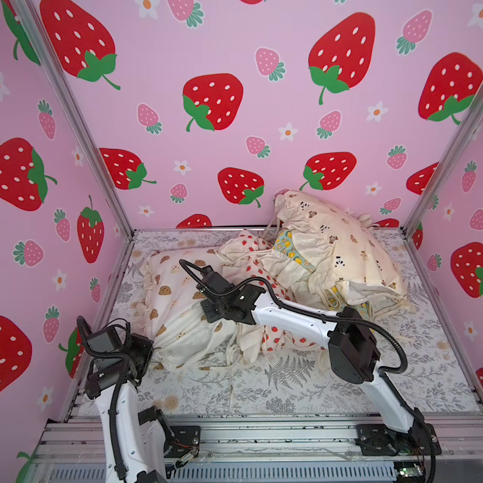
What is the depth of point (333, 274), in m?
0.85
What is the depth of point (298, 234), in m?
0.91
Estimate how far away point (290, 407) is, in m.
0.81
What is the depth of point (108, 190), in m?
1.07
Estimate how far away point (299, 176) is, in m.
1.10
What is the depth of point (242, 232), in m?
1.03
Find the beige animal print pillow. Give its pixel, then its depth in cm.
(348, 254), 87.2 cm
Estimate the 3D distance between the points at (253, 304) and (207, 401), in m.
0.38
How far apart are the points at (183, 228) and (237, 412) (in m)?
0.76
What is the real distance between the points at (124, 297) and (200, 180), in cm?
50.9
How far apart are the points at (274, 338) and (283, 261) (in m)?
0.24
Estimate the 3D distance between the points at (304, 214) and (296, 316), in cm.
50.9
